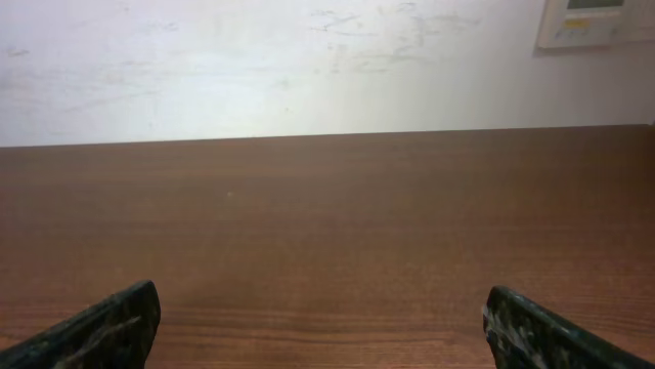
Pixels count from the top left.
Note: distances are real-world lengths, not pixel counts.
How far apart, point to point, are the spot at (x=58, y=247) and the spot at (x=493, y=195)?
534 millimetres
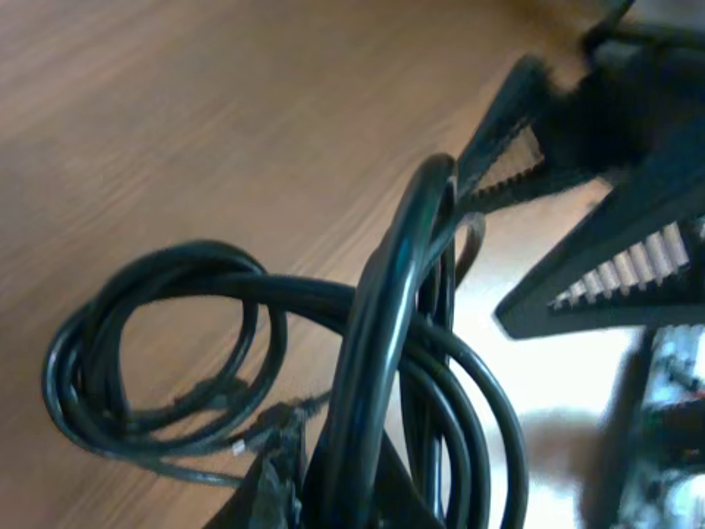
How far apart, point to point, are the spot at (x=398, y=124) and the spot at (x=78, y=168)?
328 millimetres
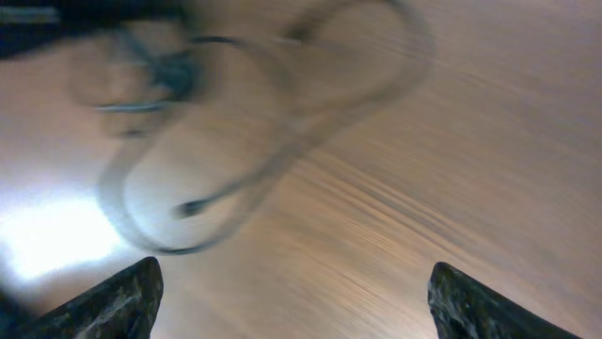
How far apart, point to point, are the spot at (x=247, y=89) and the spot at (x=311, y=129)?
99 millimetres
